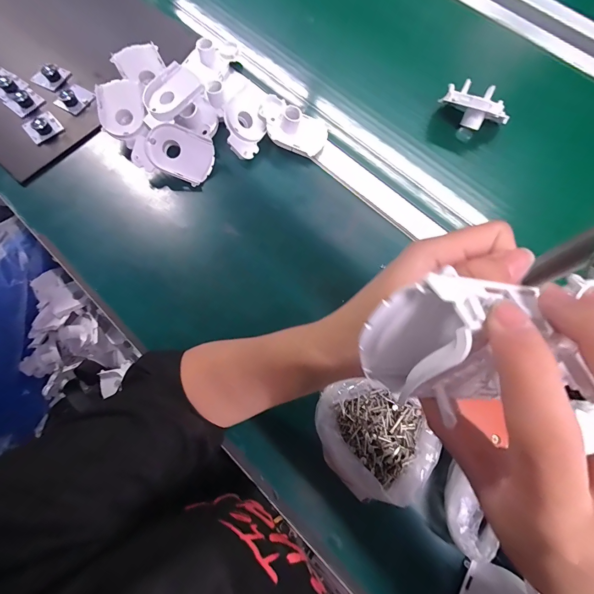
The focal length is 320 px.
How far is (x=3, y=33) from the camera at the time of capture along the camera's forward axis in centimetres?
67.1

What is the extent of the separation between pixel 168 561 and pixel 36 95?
2.070 ft

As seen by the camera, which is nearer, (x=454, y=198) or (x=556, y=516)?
(x=556, y=516)

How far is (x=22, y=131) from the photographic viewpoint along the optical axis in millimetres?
470

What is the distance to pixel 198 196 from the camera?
461 millimetres

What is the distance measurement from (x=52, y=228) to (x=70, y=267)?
0.064 metres

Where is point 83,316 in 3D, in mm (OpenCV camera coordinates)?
(-442, 39, 669)

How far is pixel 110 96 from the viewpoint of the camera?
45.3 centimetres

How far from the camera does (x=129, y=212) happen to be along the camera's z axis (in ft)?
1.464

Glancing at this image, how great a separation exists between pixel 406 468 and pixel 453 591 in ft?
0.501

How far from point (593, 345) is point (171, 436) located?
0.253 meters

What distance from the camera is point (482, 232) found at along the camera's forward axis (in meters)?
0.157

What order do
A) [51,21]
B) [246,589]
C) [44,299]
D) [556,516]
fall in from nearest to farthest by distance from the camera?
[556,516], [246,589], [44,299], [51,21]

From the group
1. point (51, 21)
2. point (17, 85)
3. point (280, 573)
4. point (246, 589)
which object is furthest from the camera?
point (51, 21)

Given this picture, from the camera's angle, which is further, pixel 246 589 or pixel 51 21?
pixel 51 21

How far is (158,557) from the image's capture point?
0.627 feet

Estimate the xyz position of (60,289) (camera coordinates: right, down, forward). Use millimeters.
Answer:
(-481, -14, 657)

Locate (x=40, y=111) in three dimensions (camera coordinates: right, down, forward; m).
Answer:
(-0.383, -0.277, 0.482)

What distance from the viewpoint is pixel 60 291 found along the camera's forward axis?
0.659 m

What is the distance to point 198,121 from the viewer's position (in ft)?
1.512

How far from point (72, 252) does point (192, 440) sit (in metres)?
0.315

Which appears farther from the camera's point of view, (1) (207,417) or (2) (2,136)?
(2) (2,136)

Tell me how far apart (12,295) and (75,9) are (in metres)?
0.708
